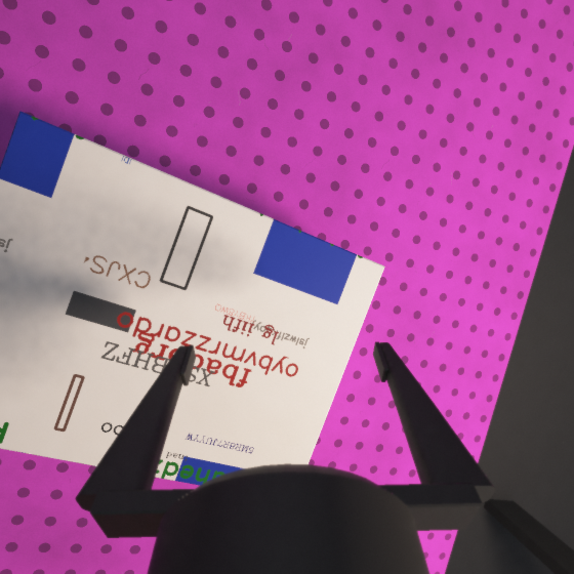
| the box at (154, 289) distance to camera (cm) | 17.2 |
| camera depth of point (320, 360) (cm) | 19.9 |
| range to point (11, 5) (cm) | 19.3 |
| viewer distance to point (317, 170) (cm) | 24.7 |
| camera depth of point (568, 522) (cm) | 140.7 |
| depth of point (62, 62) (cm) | 20.2 |
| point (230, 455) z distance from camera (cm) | 19.2 |
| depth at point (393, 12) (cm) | 24.6 |
